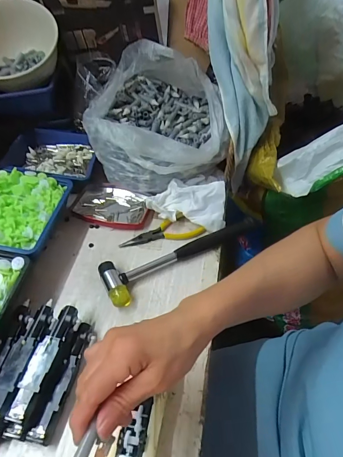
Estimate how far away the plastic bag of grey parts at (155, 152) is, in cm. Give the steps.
Edges: (148, 39), (148, 195)
True span across the view ~ 25.3 cm
Apparent span = 195 - 39 = 156 px
Focal length ~ 320 px
Distance from the camera = focal length * true span / apparent span = 320 * 25.3 / 156 = 51.9 cm
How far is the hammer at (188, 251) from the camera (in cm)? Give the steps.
Edges: (98, 274), (257, 226)
True span across the view ~ 23.2 cm
Apparent span = sqrt((257 - 98)**2 + (274 - 226)**2) = 166 px
Distance from the camera = focal length * true span / apparent span = 320 * 23.2 / 166 = 44.7 cm
